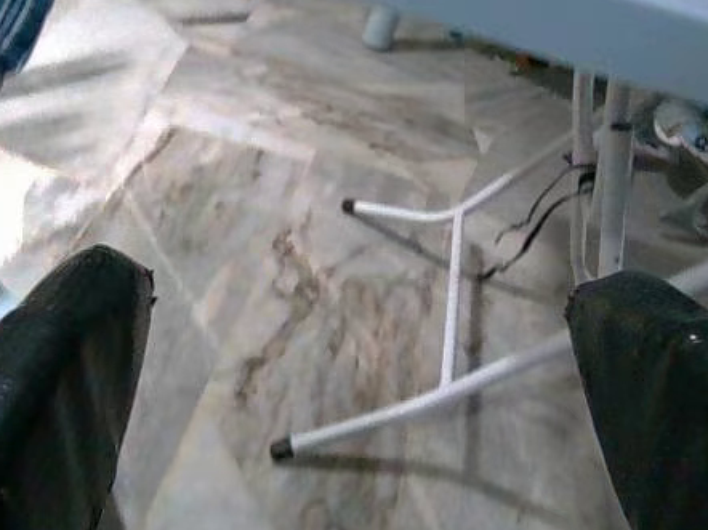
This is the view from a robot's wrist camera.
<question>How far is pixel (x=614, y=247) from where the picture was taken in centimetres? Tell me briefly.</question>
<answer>By my estimate, pixel (x=614, y=247) is 75.7 cm from the camera.</answer>
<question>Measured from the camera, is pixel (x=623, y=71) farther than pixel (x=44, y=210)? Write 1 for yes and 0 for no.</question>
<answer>0</answer>
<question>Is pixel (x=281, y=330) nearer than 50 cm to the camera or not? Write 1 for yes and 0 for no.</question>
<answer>0</answer>
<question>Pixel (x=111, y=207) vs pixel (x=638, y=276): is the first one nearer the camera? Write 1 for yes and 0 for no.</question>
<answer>0</answer>
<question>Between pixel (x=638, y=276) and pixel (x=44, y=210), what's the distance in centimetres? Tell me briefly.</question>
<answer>distance from pixel (x=638, y=276) to pixel (x=44, y=210) is roughly 110.4 cm</answer>
